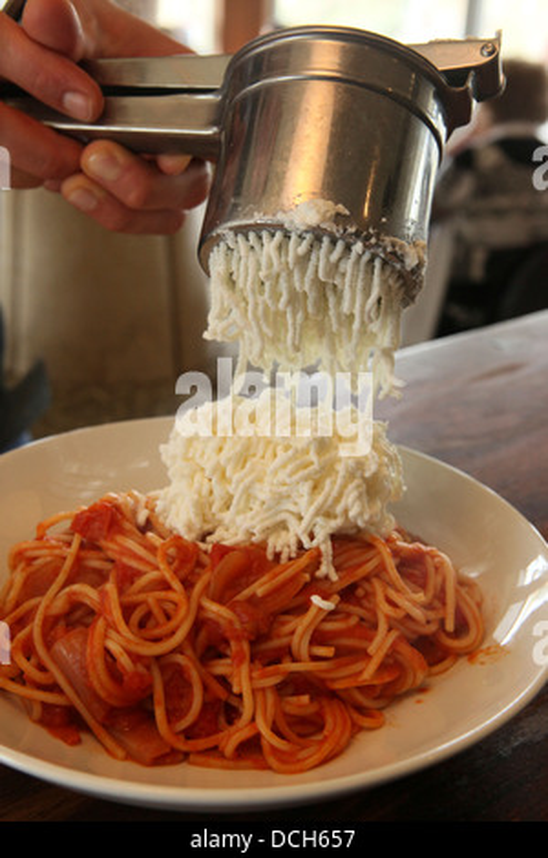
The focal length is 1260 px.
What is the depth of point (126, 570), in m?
0.493
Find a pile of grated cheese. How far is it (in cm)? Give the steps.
Location: (274, 482)
Edge pixels: (167, 468), (399, 495)
Apparent size = sqrt((399 - 167)^2 + (495 - 468)^2) = 234 px
Real size ≈ 9.0 cm
Distance = focal length * real size / apparent size = 1260 * 9.0 / 234 = 48.5 cm
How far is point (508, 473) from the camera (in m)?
0.641
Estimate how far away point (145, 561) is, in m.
0.494
